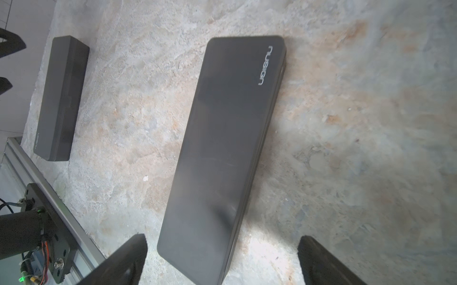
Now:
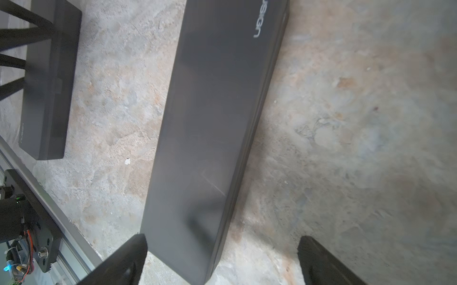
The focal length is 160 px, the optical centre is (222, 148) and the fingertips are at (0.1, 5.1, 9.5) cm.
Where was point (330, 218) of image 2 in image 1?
[325, 231]
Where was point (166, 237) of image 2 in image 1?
[183, 247]
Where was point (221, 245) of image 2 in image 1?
[231, 255]
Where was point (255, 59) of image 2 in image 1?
[259, 101]
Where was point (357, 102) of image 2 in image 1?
[342, 134]
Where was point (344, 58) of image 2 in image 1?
[330, 100]
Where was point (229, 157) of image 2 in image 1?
[238, 177]
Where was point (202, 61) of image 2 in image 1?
[217, 99]
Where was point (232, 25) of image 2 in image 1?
[241, 74]
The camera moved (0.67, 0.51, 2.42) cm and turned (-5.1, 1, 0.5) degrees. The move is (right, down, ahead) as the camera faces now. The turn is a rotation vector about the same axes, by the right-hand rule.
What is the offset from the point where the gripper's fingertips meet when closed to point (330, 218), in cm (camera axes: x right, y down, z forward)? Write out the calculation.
In image 1: (325, 231)
Lens distortion: small
Corrected for the turn = (325, 231) rotated by (5.1, -1, -0.5) degrees = (318, 212)
Disparity in x = 318 - 330 = -12 px
Pixels from centre = 318 - 222 = 96 px
Depth = (focal length * move right - pixels from centre * move ahead) / disparity = (160 * 0.67 - 96 * 2.42) / (-12) = (107.2 - 232.32) / (-12) = -125.12 / (-12) = 10.4 cm
Right of the camera ≈ 7.0 cm
Down from the camera ≈ 4.2 cm
From the fingertips = (right, down, depth) - fingertips = (7.0, 4.2, 10.4) - (0.1, 5.1, 9.5) = (6.9, -0.9, 0.9) cm
Would closing now pinch that exact spot? no
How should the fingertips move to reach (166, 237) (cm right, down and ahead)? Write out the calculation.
In image 1: (183, 247)
Lens distortion: small
Corrected for the turn = (183, 247) rotated by (5.1, -1, -0.5) degrees = (183, 229)
Disparity in x = 183 - 166 = 17 px
Pixels from centre = 183 - 222 = -39 px
Depth = (focal length * move right - pixels from centre * move ahead) / disparity = (160 * 0.67 - (-39) * 2.42) / 17 = (107.2 - (-94.38)) / 17 = 201.58 / 17 = 11.9 cm
Right of the camera ≈ -4.1 cm
Down from the camera ≈ 6.2 cm
From the fingertips = (right, down, depth) - fingertips = (-4.1, 6.2, 11.9) - (0.1, 5.1, 9.5) = (-4.2, 1.1, 2.4) cm
Would closing now pinch that exact spot? no
